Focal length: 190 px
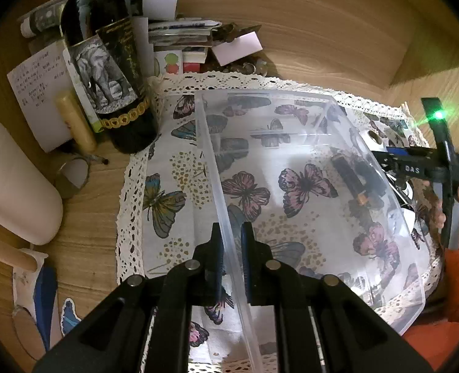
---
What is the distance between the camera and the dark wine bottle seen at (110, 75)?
I'd estimate 12.5 centimeters.
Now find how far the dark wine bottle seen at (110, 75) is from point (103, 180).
That's roughly 13.0 centimeters.
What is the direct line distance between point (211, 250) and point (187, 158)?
14.3 centimeters
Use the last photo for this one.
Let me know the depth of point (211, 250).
The camera is 9.1 centimeters from point (211, 250).
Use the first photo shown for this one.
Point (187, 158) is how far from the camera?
Point (187, 158) sits about 21.3 centimeters away.
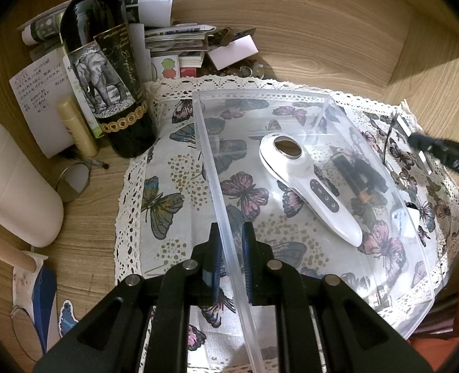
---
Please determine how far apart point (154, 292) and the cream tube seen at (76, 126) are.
Best guess: 23.6 centimeters.
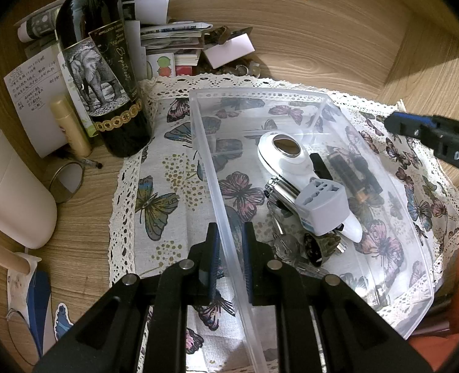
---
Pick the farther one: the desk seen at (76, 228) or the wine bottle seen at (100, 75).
Farther: the desk
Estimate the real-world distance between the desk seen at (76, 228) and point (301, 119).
Best guess: 30.2 centimeters.
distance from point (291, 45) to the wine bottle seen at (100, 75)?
roughly 34.2 centimeters
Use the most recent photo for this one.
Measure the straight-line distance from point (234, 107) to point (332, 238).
Approximately 15.3 centimeters.
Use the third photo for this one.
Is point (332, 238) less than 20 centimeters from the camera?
yep
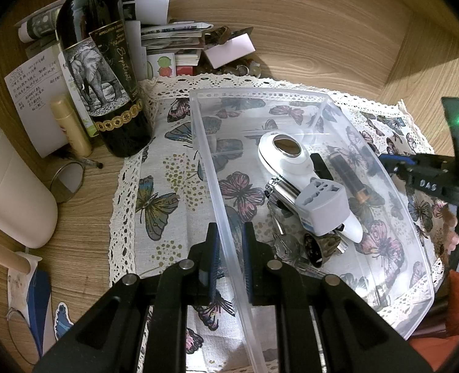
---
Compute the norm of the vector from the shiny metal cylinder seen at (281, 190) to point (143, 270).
Best guess: 14.6 centimeters.
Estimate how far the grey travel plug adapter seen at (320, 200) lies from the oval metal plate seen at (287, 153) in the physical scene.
Around 6.2 centimeters.
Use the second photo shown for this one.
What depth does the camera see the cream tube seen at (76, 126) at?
Somewhere near 17.7 centimeters.
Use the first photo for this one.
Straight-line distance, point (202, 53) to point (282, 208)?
They're about 21.6 centimeters apart.
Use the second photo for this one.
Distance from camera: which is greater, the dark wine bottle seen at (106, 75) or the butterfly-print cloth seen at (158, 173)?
The butterfly-print cloth is further.
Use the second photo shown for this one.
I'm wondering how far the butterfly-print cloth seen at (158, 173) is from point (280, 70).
31.9 centimeters or so.
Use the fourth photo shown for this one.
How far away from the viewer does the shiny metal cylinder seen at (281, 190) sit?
Its depth is about 17.5 centimeters.
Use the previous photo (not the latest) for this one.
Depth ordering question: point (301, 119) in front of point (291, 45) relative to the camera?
yep
